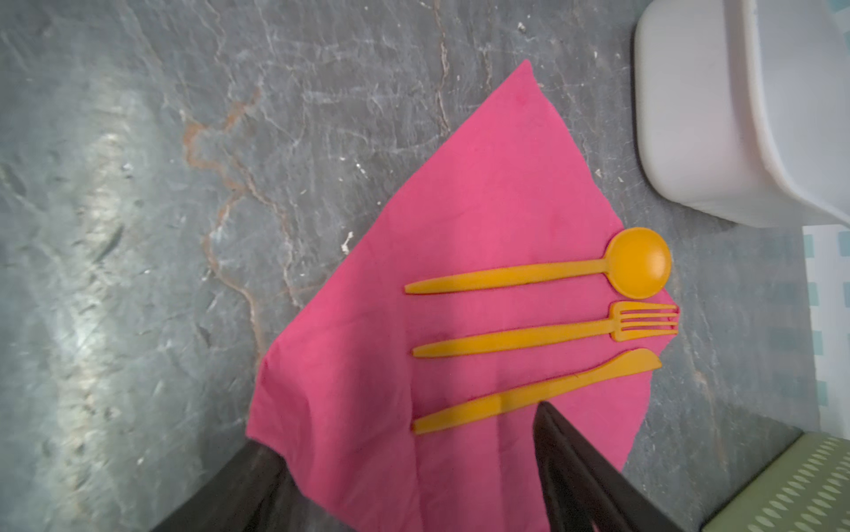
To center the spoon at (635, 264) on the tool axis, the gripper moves 13 cm to the right and 0 cm up.
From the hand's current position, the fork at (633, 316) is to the right.
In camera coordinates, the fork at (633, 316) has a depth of 19 cm.
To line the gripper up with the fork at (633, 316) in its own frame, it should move 14 cm to the right and 3 cm down.
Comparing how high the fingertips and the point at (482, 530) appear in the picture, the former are higher.
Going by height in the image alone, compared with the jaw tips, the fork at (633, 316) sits higher.
